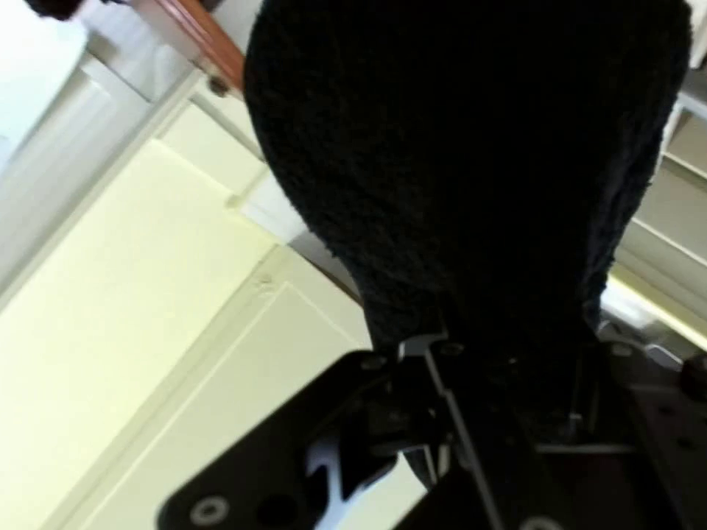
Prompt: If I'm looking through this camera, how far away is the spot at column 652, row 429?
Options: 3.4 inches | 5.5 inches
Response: 3.4 inches

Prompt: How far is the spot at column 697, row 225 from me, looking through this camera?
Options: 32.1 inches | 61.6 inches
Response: 32.1 inches

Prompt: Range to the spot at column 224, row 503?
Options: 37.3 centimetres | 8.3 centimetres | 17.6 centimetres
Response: 8.3 centimetres

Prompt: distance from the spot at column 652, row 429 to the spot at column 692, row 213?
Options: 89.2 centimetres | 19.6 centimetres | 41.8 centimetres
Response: 89.2 centimetres

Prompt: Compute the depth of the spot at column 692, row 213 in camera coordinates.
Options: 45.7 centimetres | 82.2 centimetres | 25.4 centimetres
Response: 82.2 centimetres

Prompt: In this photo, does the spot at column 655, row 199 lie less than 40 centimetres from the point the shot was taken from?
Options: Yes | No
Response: No

